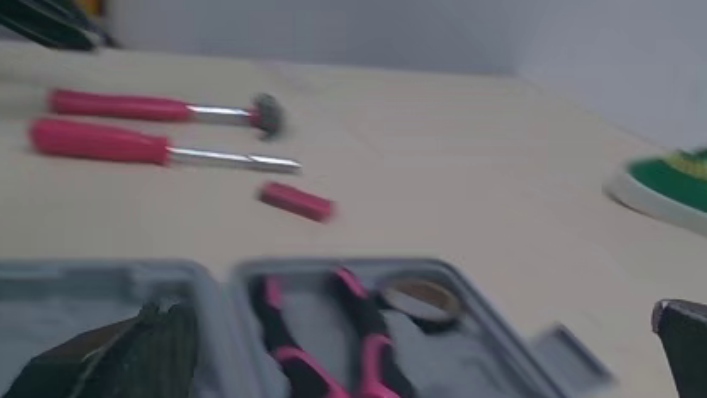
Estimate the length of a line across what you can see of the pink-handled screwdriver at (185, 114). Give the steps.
Physical size ≈ 17.3 cm
Opposite edges: (53, 111), (284, 117)
Size in the image = √((284 − 53)² + (117 − 111)²) = 231 px
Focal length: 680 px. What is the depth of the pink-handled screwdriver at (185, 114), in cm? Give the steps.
Depth = focal length × physical size ÷ size in the image = 680 × 17.3 ÷ 231 = 50.9 cm
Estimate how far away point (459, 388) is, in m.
0.280
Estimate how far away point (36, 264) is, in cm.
28.5
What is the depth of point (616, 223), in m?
0.537
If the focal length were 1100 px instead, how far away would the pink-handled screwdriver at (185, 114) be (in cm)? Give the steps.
Depth = focal length × physical size ÷ size in the image = 1100 × 17.3 ÷ 231 = 82.4 cm
